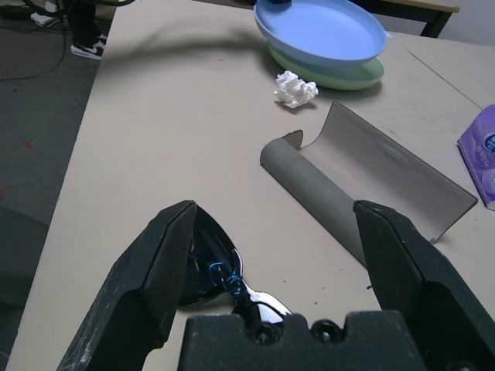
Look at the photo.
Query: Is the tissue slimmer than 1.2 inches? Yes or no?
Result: no
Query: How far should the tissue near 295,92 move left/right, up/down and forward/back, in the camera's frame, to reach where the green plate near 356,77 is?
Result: right by 3.8 inches, up by 1.5 inches, forward by 2.4 inches
